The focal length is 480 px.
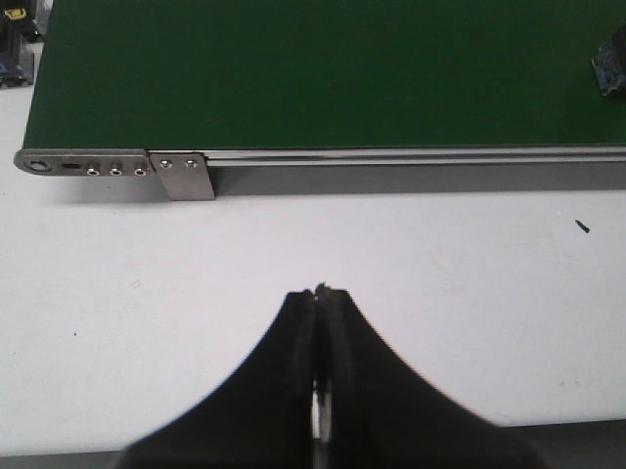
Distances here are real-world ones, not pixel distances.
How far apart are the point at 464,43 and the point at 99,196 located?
0.943 ft

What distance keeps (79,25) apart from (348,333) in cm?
32.8

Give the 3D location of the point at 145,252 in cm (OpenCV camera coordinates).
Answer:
(-12.0, 2.8, 34.2)

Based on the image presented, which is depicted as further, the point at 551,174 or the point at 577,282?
the point at 551,174

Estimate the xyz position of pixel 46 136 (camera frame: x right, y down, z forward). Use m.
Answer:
(-0.164, -0.047, 0.297)

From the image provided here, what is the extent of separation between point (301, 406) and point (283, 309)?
0.114 feet

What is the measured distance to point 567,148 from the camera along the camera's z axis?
0.315 meters

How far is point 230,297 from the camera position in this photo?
13.13 inches

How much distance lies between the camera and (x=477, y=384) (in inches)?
12.62

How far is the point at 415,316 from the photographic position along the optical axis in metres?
0.336

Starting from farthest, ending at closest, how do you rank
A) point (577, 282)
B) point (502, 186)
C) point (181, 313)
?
1. point (502, 186)
2. point (577, 282)
3. point (181, 313)

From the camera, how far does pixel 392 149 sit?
30.8 centimetres

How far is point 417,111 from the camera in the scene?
0.320m

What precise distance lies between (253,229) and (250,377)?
0.915 feet

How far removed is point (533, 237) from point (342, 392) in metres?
0.329

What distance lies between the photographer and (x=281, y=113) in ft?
1.030

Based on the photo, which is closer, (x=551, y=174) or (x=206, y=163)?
(x=206, y=163)

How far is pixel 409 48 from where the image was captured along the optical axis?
13.38 inches

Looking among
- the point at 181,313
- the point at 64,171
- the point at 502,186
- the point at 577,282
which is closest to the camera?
the point at 64,171

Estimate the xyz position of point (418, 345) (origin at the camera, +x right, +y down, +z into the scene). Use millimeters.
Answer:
(71, 91, 328)

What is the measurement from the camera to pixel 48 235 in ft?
1.124

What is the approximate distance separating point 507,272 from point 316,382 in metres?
0.277

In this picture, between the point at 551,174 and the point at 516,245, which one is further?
the point at 551,174
